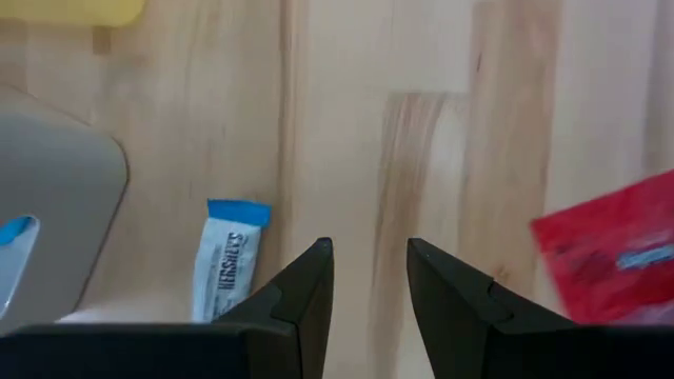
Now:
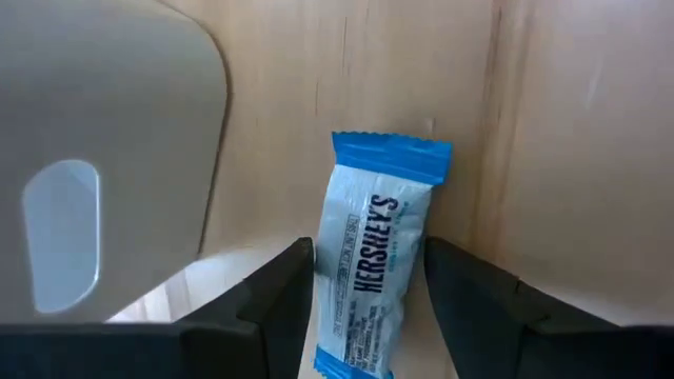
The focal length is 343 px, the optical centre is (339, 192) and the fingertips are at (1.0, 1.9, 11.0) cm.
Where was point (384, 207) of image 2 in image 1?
[236, 239]
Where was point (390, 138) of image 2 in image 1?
[239, 202]
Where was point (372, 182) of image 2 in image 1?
[229, 226]
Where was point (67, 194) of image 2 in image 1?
out of view
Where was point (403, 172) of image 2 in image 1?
[247, 219]
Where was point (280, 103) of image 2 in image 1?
[166, 186]
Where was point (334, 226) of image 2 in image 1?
[207, 252]
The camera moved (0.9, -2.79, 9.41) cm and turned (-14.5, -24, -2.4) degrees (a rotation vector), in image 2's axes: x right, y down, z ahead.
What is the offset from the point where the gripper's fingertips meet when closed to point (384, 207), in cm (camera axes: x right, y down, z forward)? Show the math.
In image 1: (236, 239)
Lens distortion: small
With the camera's turn undone = (236, 239) rotated by (14.5, 24, 2.4) degrees = (384, 149)
Parallax in y = 149 - 207 = -58 px
Pixels from centre = 149 - 192 = -43 px
Depth = (focal length × move down - pixels from centre × move ahead) / parallax = (343 × (-2.79) - (-43) × 9.41) / (-58) = (-956.97 - (-404.63)) / (-58) = -552.34 / (-58) = 9.5 cm
Right of the camera = (x - centre x) × depth / focal length = (384 - 339) × 9.5 / 343 = 1.2 cm
Down from the camera = (y - centre y) × depth / focal length = (207 - 192) × 9.5 / 343 = 0.4 cm
From the fingertips = (right, down, depth) - fingertips = (1.2, 0.4, 9.5) - (1.0, 1.9, 11.0) = (0.2, -1.5, -1.5) cm
Between the fingers? no
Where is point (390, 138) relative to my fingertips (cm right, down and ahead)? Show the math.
In image 1: (239, 202)
Lens distortion: small
With the camera's turn undone = (239, 202) rotated by (14.5, 24, 2.4) degrees = (387, 113)
Parallax in y = 113 - 138 = -25 px
Pixels from centre = 113 - 192 = -79 px
Depth = (focal length × move down - pixels from centre × move ahead) / parallax = (343 × (-2.79) - (-79) × 9.41) / (-25) = (-956.97 - (-743.39)) / (-25) = -213.58 / (-25) = 8.5 cm
Right of the camera = (x - centre x) × depth / focal length = (390 - 339) × 8.5 / 343 = 1.3 cm
Down from the camera = (y - centre y) × depth / focal length = (138 - 192) × 8.5 / 343 = -1.3 cm
From the fingertips = (right, down, depth) - fingertips = (1.3, -1.3, 8.5) - (1.0, 1.9, 11.0) = (0.3, -3.2, -2.5) cm
Between the fingers? no
